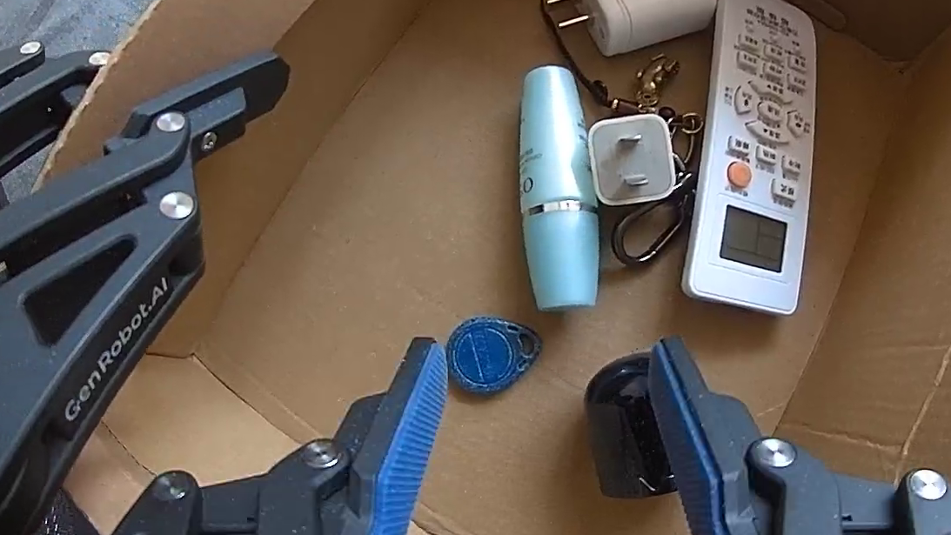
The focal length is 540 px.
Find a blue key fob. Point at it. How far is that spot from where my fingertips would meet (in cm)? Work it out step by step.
Where the fingertips would meet: pixel (555, 361), depth ~ 12.9 cm
Blue key fob: pixel (489, 356), depth ~ 18.0 cm
Forward = object depth - fingertip depth = 18.0 - 12.9 = 5.1 cm
Right of the fingertips ~ -2.2 cm
Down from the fingertips ~ 1.3 cm
Total distance = sqrt(forward**2 + right**2 + down**2) = sqrt(5.1**2 + (-2.2)**2 + 1.3**2) = 5.7 cm
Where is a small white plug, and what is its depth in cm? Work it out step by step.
Pixel: (635, 160)
Opposite edges: (625, 115), (640, 204)
Span in the image = sqrt((640 - 625)**2 + (204 - 115)**2) = 90 px
True span ~ 2.9 cm
Distance = focal length * true span / span in the image = 540 * 2.9 / 90 = 17.4 cm
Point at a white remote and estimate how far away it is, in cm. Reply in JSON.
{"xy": [761, 150], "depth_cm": 18.1}
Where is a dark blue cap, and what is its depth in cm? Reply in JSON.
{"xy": [622, 437], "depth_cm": 14.5}
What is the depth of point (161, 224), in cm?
7.9
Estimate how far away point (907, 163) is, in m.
0.180
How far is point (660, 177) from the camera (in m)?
0.170
